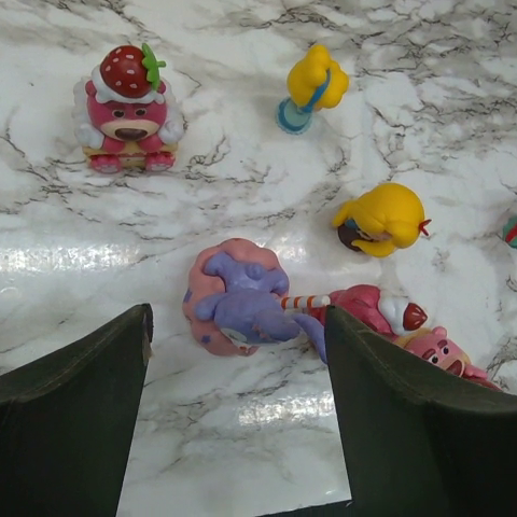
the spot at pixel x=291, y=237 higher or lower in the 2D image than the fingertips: higher
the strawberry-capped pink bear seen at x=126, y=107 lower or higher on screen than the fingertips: higher
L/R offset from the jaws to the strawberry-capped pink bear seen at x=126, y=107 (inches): left 2.0
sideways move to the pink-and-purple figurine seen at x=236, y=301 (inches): left 0.1
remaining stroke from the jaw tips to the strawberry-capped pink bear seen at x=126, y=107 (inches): 3.6
